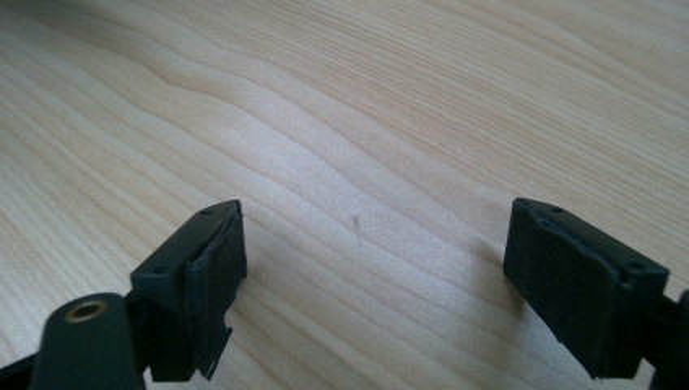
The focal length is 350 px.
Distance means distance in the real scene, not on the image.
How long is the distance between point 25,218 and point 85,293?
0.04 meters

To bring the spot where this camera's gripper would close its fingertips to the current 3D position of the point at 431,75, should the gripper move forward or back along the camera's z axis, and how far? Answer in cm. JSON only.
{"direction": "forward", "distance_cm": 3.1}

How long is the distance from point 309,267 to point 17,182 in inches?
4.07

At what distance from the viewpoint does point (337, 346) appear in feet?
0.31

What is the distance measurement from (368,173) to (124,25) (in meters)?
0.13

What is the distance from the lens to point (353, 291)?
10.1 centimetres

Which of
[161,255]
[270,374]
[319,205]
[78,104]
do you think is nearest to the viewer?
[161,255]

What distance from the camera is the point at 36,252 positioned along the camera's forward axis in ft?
0.35

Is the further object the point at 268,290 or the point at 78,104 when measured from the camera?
the point at 78,104

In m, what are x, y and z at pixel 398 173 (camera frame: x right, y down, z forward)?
(0.019, -0.007, 0.120)

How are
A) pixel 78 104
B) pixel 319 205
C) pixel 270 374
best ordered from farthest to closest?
pixel 78 104 → pixel 319 205 → pixel 270 374

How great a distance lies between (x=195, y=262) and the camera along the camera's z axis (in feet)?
0.21

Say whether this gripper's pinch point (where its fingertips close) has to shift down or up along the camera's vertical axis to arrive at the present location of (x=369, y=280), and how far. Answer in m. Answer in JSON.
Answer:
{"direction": "down", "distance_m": 0.018}

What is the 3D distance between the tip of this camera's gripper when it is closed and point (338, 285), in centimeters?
2.5

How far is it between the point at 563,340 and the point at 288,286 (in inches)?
2.65

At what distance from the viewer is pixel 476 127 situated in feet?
0.43

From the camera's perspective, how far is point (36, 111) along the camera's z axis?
0.13 meters

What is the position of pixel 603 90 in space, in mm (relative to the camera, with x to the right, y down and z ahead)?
(104, -42, 140)

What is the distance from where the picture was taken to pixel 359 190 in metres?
0.12

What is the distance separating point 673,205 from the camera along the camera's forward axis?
114 millimetres

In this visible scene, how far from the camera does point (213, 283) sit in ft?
0.23

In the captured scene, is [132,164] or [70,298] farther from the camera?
[132,164]

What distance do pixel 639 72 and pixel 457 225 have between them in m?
0.11

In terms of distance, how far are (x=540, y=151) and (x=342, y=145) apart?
7.0 centimetres

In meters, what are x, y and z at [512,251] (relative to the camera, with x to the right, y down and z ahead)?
(0.042, 0.014, 0.087)

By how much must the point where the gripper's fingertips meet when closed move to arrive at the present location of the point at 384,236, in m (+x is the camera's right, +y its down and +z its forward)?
(0.004, 0.006, -0.003)

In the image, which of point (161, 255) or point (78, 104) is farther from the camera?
point (78, 104)
